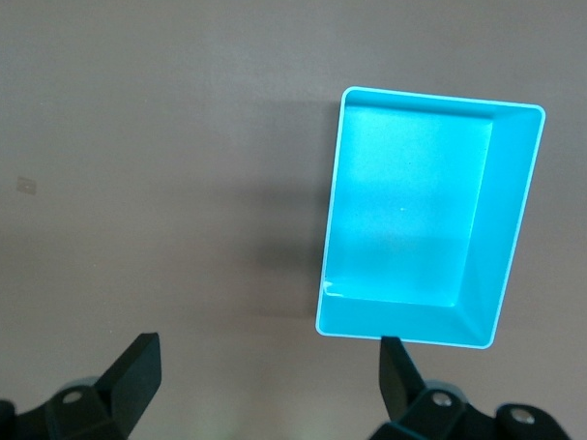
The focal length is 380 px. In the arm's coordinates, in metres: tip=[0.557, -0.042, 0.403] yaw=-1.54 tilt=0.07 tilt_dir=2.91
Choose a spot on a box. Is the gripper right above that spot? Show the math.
Box: at (422, 208)
Going straight down, the gripper lands at: (293, 199)
Gap right in the image ~ 0.193 m
Gap up in the image ~ -0.015 m
Image right, in the arm's axes = (cos(yaw), sin(yaw)) = (cos(-1.54), sin(-1.54)) = (0.031, -1.000)
Image up, in the arm's axes = (-sin(yaw), cos(yaw)) = (1.000, 0.031)
Move = gap right * image right + gap up * image up = 0.193 * (0.031, -1.000) + (-0.015) * (1.000, 0.031) = (-0.009, -0.193) m
New position = tip + move = (0.557, -0.042) + (-0.009, -0.193) = (0.548, -0.235) m
Length of the move = sqrt((-0.009)**2 + (-0.193)**2) = 0.193 m
Lined up (within 0.02 m)? 0.193 >= 0.02, so no
